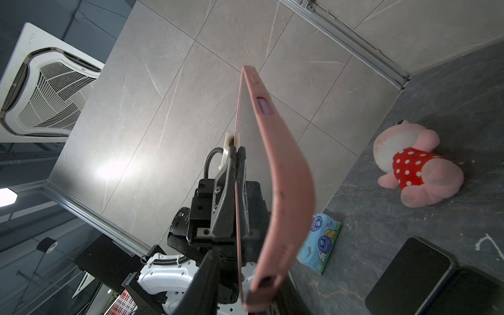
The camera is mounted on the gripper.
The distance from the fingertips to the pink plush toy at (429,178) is 0.358 m.
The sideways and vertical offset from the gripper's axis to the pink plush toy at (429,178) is 0.301 m to the right and 0.068 m down.
